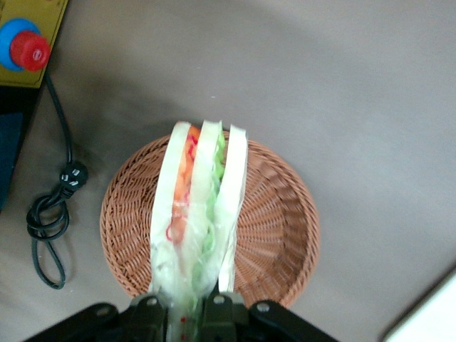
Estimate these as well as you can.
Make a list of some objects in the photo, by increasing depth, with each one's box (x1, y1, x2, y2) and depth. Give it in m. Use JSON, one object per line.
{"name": "black power cord", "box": [26, 72, 88, 289], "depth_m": 0.381}
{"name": "brown wicker basket", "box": [100, 136, 319, 307], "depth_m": 0.407}

